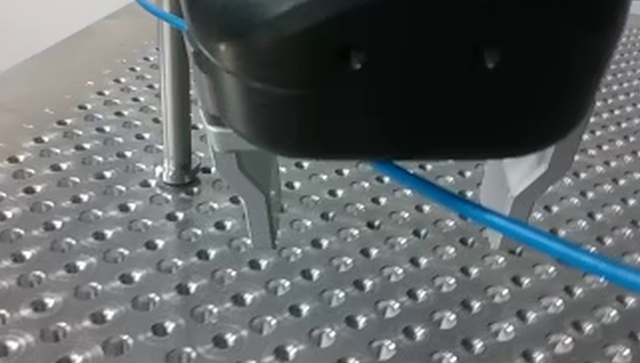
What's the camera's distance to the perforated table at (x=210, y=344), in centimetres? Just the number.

19.0

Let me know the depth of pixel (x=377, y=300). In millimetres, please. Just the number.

215

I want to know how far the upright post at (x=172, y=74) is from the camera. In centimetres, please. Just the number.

24.5

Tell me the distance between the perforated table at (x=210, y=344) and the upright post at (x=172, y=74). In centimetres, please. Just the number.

11.1

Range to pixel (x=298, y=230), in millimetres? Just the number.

247

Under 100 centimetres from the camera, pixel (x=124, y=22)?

Yes.

